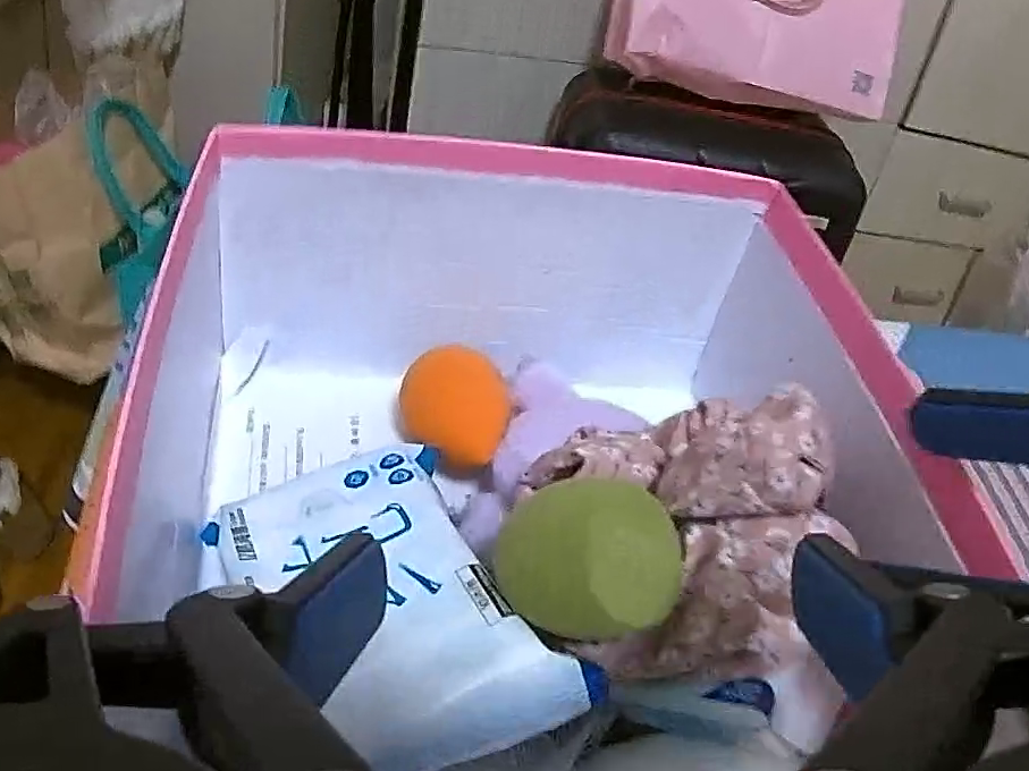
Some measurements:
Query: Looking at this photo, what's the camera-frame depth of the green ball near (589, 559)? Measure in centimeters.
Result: Approx. 18.5 centimeters
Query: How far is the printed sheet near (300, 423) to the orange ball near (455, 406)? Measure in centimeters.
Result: Approx. 6.5 centimeters
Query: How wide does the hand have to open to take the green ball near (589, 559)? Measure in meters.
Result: Approx. 0.046 meters
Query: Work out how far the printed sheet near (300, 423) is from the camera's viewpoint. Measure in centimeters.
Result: Approx. 30.7 centimeters
